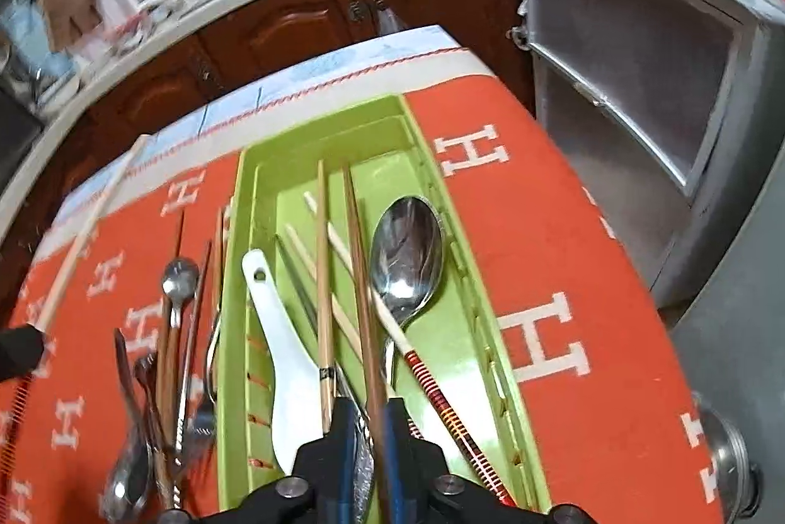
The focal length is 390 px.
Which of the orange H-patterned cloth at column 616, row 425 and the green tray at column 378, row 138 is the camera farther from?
The green tray is the farther one.
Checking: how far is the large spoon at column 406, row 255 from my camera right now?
8 inches or so.
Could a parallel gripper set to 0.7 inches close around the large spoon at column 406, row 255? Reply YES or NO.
NO
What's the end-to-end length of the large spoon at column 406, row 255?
Roughly 3 inches.
